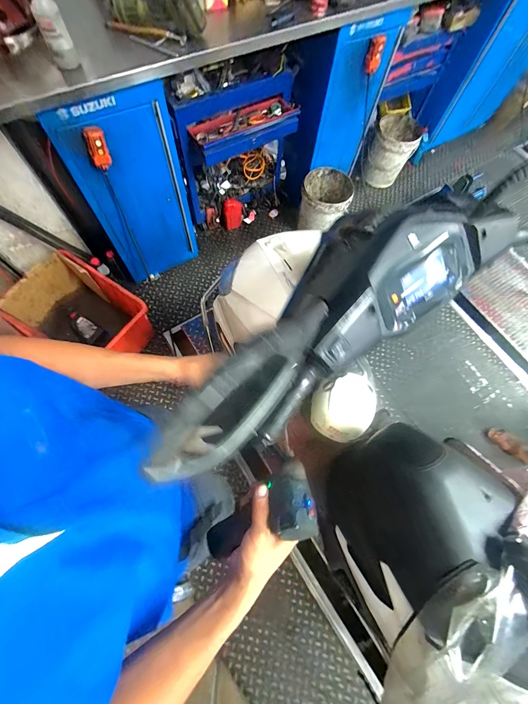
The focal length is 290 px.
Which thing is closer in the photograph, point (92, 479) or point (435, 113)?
point (92, 479)

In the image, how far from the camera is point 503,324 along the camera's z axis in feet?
5.715

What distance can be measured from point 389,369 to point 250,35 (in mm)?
1615

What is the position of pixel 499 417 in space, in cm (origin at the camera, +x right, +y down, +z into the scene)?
(130.7, 36.2, 159.5)

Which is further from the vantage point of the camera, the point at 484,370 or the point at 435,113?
the point at 435,113

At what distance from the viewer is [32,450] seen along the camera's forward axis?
23.6 cm

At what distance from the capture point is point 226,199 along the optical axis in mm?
1834

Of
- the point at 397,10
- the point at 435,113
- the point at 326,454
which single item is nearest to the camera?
the point at 326,454

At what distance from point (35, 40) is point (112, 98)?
1.033 ft

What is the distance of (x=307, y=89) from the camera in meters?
1.494

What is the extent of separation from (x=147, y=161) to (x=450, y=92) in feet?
6.489

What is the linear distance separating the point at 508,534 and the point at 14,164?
1955mm

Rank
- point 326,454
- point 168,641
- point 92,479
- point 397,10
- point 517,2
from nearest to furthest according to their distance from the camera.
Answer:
point 92,479 < point 168,641 < point 326,454 < point 397,10 < point 517,2

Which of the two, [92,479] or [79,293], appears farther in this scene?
[79,293]

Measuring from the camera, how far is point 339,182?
68.06 inches

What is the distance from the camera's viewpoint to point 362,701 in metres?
1.176

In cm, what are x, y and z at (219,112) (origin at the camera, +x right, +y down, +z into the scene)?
(-21.5, -116.1, 139.0)

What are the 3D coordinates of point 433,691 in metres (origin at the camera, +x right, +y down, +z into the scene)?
(0.312, 0.624, 0.528)

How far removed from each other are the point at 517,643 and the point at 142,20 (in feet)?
6.363

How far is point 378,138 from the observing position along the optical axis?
1.920m

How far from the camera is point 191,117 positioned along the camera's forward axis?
1.350 meters

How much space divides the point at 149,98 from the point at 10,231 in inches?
36.34

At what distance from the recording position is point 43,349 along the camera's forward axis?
0.421 meters
